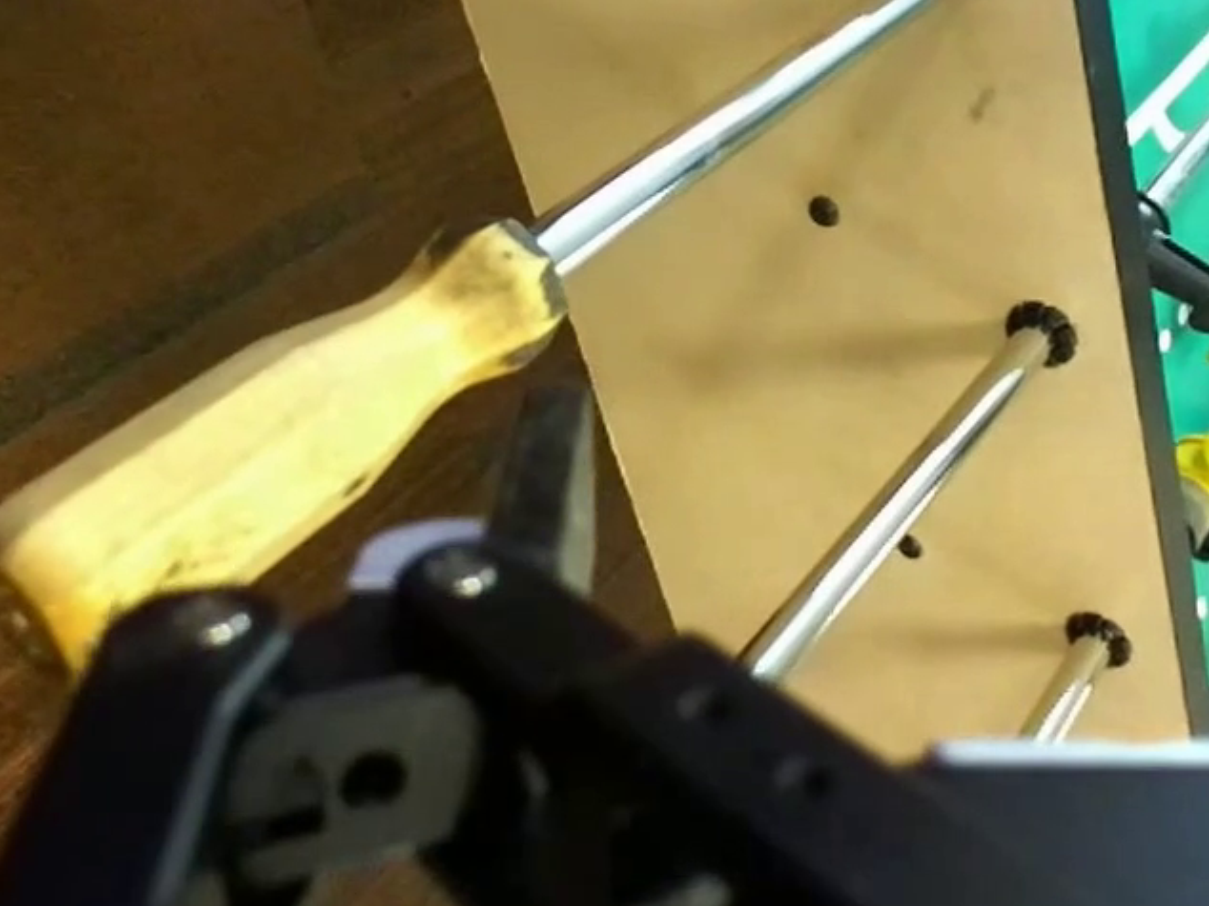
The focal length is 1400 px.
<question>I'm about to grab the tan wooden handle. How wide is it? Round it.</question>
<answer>I'd put it at 4 cm.</answer>
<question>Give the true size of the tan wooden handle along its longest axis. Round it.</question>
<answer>12 cm or so.</answer>
